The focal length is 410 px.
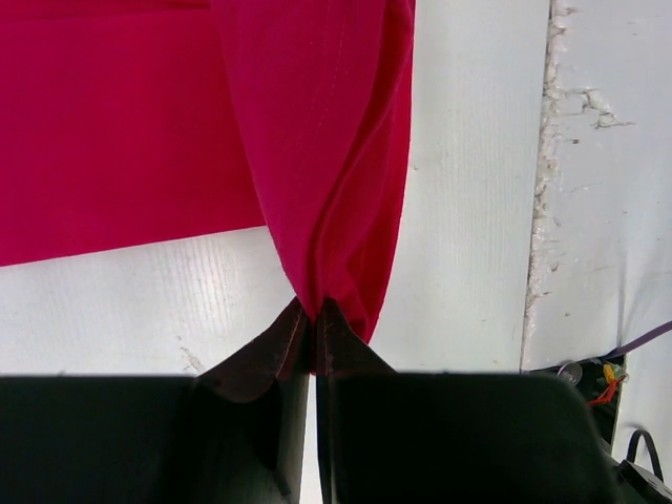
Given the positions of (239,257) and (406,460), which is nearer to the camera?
(406,460)

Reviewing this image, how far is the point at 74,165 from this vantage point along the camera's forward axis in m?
0.25

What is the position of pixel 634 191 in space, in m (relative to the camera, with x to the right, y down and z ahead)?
(0.268, -0.059, 0.359)

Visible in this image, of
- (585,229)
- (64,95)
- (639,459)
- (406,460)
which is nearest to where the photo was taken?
(406,460)

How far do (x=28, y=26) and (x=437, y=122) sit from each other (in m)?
0.26

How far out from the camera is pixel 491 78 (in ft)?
0.99

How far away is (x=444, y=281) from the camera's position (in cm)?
34.2

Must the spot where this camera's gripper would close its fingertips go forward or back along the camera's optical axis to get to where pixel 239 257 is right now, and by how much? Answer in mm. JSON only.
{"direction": "forward", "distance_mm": 149}

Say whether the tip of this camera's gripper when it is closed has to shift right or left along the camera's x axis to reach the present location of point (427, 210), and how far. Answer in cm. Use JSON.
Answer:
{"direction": "right", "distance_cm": 8.1}

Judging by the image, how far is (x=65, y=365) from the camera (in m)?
0.29

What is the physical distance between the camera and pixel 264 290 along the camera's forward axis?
0.31m

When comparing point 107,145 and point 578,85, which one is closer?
point 107,145

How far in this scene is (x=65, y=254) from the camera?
0.27 m

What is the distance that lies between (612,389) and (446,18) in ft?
1.19

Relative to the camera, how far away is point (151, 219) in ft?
0.90

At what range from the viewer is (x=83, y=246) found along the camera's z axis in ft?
0.89

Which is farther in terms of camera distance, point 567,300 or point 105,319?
point 567,300

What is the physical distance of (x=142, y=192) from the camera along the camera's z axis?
267mm

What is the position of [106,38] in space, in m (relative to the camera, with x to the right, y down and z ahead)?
(-0.131, -0.128, 0.236)

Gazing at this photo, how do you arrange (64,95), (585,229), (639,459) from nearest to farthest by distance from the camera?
(64,95) < (585,229) < (639,459)

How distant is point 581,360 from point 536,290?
0.10 m

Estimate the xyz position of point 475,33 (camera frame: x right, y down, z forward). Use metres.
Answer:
(0.102, -0.161, 0.290)

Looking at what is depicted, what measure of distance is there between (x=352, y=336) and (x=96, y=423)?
0.244ft

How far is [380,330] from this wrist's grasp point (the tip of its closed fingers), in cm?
20.3

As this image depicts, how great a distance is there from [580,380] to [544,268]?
0.13 m

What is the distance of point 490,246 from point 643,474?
0.23 m

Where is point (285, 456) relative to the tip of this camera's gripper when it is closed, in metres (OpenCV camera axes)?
(-0.002, 0.016, -0.081)
